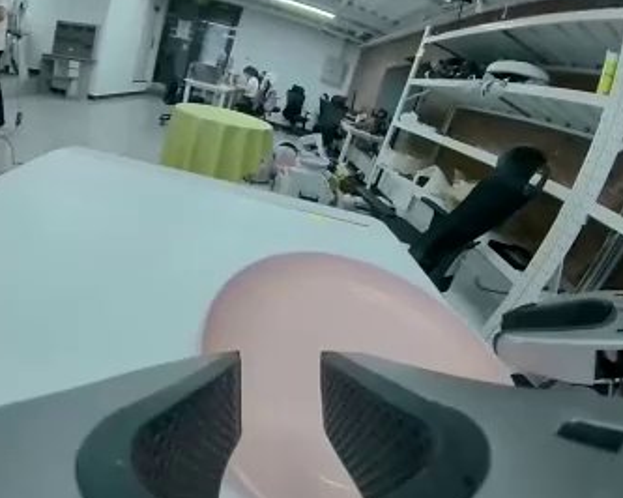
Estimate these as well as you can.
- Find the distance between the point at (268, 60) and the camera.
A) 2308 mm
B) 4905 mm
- B)
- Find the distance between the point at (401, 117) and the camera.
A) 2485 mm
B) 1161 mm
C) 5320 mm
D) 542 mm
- A)
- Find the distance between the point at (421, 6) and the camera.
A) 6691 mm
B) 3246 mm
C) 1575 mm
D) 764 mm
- B)
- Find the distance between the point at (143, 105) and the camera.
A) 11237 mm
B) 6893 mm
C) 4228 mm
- C)
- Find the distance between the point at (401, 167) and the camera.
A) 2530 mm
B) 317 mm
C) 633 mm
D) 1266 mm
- A)
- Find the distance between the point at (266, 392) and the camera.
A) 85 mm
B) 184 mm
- B)
